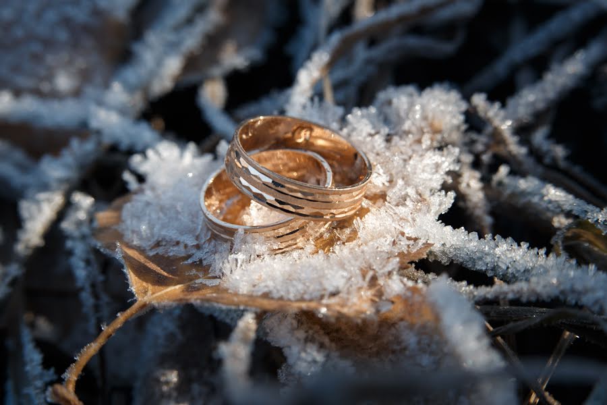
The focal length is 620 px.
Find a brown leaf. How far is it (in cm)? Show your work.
Position in the image: (189, 277)
Opposite edges: (95, 236), (429, 320)
Span in pixels = √((429 − 95)² + (320 − 236)²) = 344 px
Actual span ≈ 4.2 cm
Depth = focal length × actual span / span in pixels = 620 × 4.2 / 344 = 7.6 cm
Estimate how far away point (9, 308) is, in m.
0.097
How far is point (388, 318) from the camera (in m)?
0.072
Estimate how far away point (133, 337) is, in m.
0.098
